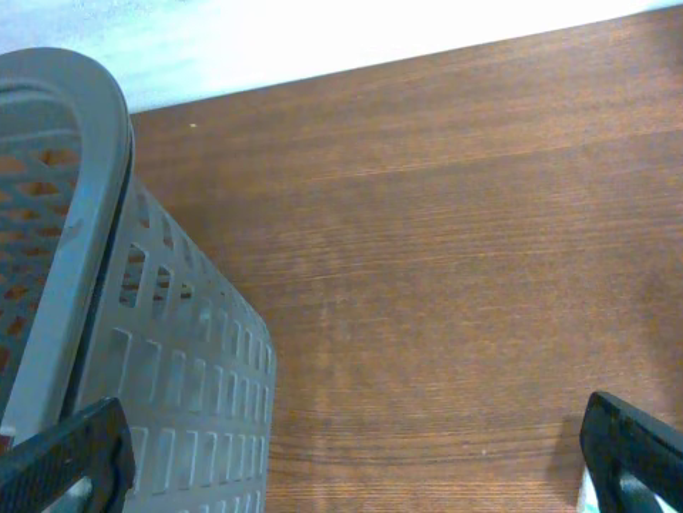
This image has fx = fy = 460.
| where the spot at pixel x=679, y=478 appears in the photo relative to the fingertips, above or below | below |
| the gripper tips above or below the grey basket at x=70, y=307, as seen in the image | below |
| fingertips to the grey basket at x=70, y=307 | 10.1 cm |
